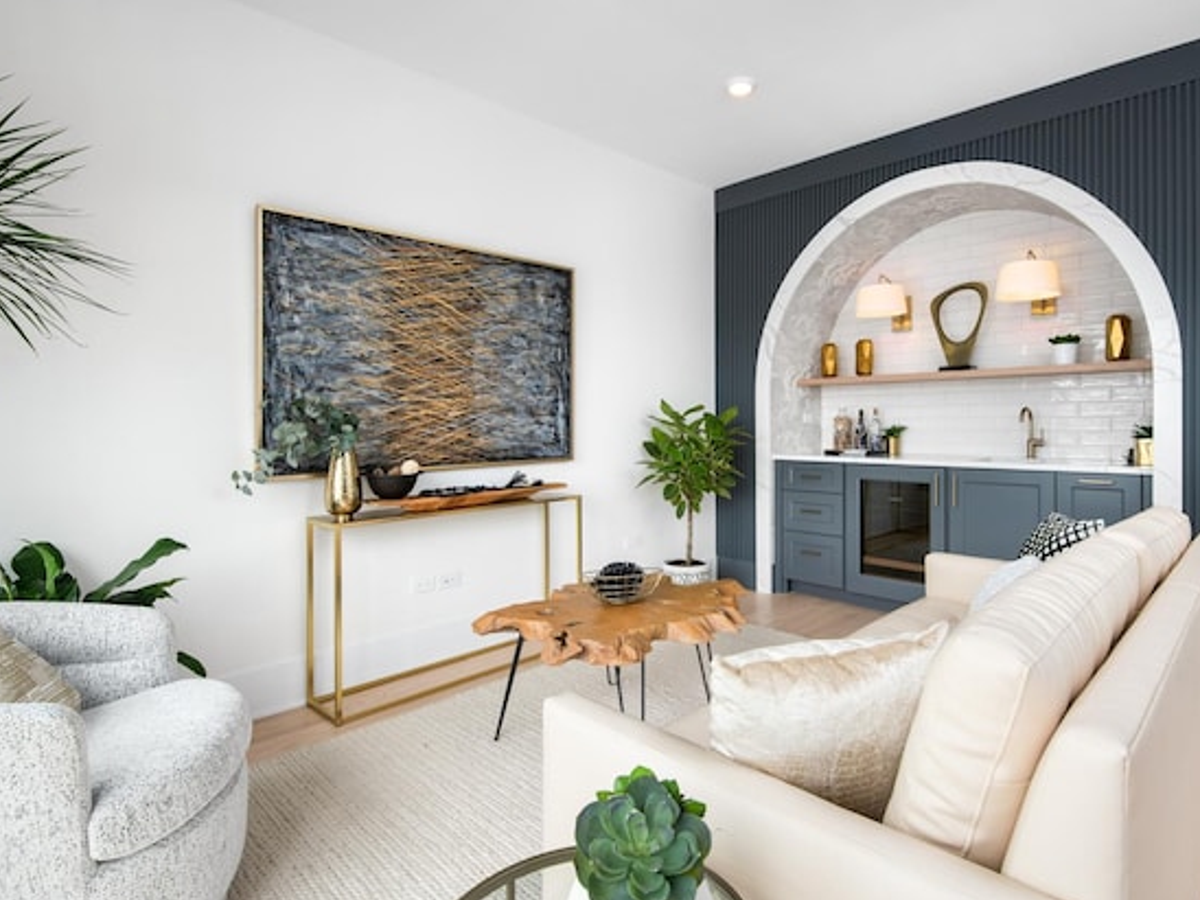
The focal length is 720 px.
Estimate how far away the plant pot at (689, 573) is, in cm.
453.1
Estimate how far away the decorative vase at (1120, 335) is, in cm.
365.0
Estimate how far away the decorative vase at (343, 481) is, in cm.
279.7
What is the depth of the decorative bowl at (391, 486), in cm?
304.1
